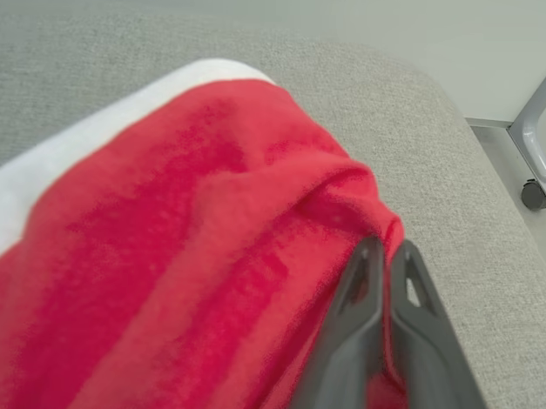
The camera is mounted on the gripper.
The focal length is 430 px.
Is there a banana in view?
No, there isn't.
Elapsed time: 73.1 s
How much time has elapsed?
73.1 s
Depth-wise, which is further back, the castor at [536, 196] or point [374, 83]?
The castor at [536, 196] is further.
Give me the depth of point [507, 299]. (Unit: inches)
Estimated at 8.0 inches.
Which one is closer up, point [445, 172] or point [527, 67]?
Going with point [445, 172].
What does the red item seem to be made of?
It seems to be made of soft, plush fabric.
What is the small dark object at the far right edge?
A caster wheel.
